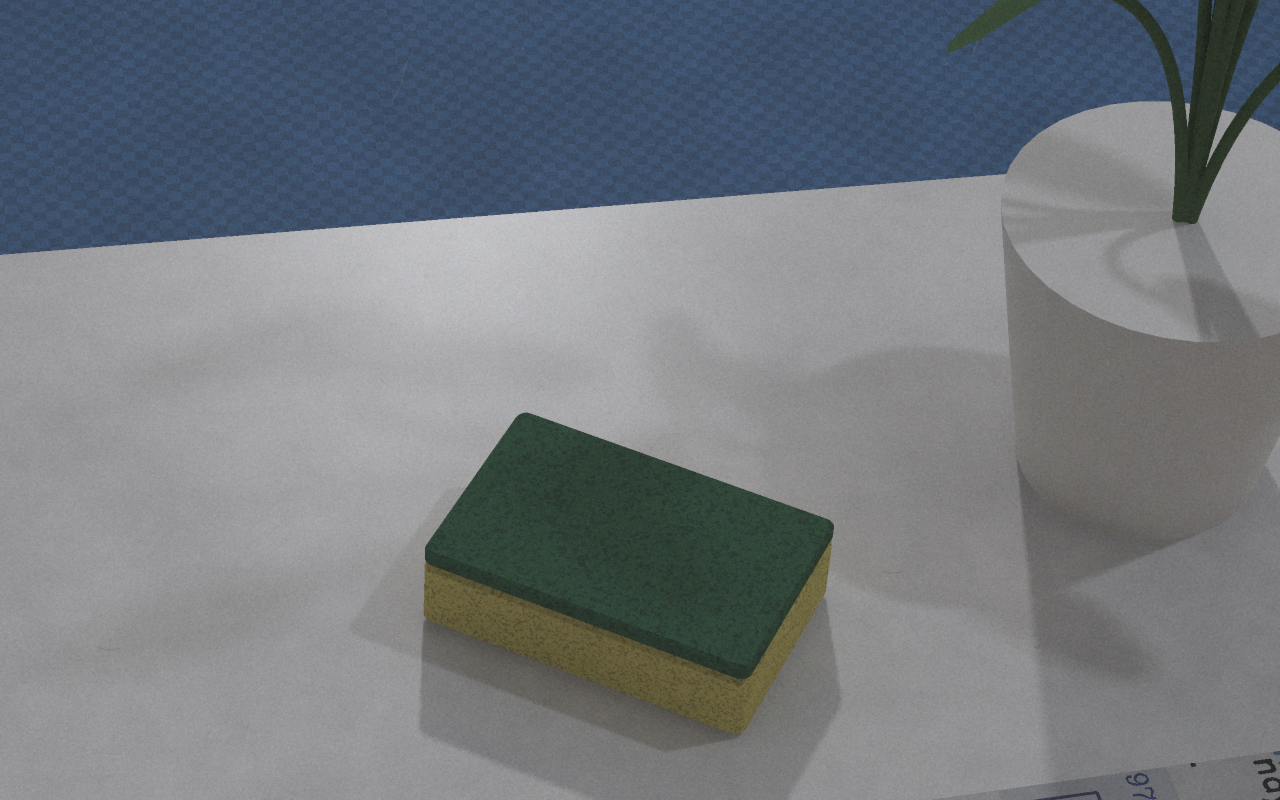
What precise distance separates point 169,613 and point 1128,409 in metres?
0.29

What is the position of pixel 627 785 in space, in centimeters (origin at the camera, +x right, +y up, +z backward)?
(-0.4, -11.2, -112.6)

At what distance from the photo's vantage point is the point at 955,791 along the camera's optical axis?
1.13 metres

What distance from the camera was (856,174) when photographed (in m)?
2.34

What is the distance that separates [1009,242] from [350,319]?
231 millimetres

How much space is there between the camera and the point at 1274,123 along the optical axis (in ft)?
7.87

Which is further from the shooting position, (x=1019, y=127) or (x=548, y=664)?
(x=1019, y=127)

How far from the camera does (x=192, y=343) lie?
1251 millimetres

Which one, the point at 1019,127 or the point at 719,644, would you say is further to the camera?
the point at 1019,127

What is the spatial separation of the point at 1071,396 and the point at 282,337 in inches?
10.32

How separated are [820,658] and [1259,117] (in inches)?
51.36

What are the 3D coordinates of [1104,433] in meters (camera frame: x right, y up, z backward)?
(0.141, -0.010, -1.174)

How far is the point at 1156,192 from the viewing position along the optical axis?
3.864ft

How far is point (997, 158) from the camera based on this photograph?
2.36 m

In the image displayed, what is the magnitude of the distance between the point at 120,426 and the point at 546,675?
0.17m

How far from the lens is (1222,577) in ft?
3.94

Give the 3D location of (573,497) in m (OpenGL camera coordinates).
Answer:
(-0.020, -0.029, -1.166)

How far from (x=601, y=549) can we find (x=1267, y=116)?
4.376 ft

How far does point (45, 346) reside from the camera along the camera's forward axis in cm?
124.7

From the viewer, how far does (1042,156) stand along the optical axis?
3.895 ft
